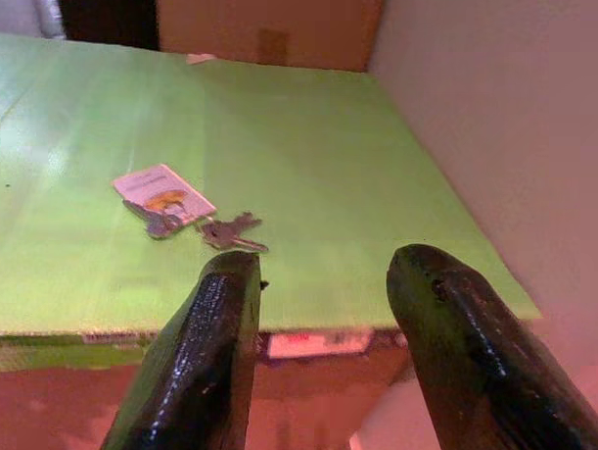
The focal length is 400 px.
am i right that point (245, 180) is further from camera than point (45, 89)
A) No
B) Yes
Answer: A
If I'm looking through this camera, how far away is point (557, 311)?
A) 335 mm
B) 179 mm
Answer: A
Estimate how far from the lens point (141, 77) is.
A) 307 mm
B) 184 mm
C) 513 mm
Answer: C
